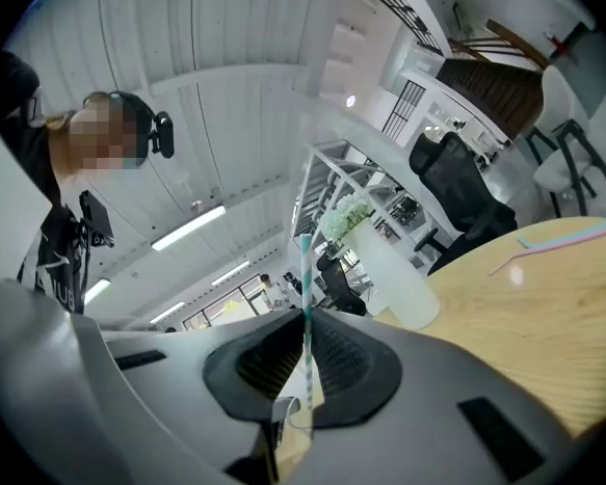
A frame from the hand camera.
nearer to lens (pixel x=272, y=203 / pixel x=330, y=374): pixel x=330, y=374
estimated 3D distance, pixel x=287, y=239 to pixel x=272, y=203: 1.62 meters
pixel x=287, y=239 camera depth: 4.90 meters
